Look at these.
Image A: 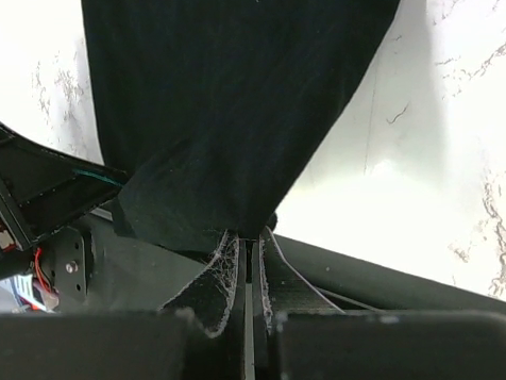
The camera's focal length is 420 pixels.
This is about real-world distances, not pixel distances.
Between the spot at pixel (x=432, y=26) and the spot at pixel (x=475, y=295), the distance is 12.7 centimetres.
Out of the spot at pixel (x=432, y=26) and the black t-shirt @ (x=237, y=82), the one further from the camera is the black t-shirt @ (x=237, y=82).
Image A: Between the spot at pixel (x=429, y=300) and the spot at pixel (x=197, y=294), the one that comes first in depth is the spot at pixel (x=197, y=294).
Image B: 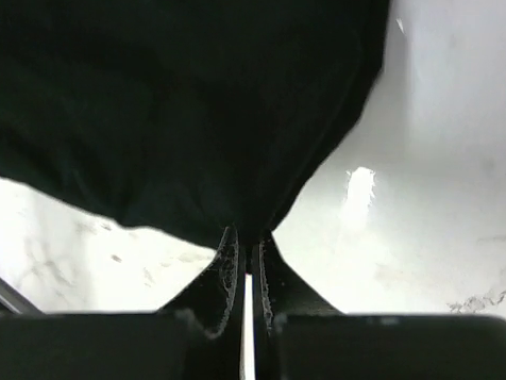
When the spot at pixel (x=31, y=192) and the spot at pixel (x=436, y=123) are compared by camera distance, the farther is the spot at pixel (x=31, y=192).
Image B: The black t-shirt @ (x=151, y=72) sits 20.3 centimetres from the camera.
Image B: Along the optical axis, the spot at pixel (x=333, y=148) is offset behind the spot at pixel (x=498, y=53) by 4.5 centimetres.
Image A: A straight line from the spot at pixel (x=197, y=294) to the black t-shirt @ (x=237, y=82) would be 16.4 centimetres long.
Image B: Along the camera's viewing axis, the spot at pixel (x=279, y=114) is 17.4 centimetres out.
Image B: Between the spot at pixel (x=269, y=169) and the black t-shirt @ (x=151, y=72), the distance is 8.0 centimetres.
